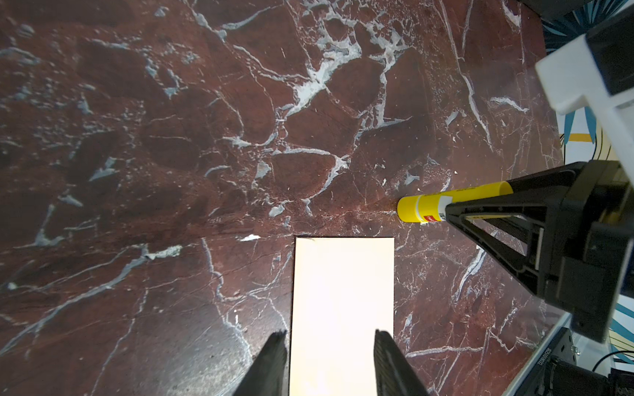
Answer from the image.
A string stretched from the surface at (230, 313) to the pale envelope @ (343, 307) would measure 9.4 cm.
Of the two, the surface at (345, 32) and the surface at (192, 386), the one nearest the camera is the surface at (192, 386).
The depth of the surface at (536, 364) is 37.4 cm.
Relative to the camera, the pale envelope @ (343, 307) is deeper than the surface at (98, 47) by 6.3 cm.
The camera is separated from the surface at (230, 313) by 17.7 cm.
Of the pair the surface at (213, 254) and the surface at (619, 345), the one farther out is the surface at (619, 345).
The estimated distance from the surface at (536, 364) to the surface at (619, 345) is 38.8 cm.
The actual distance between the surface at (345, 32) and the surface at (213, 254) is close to 22.3 cm.
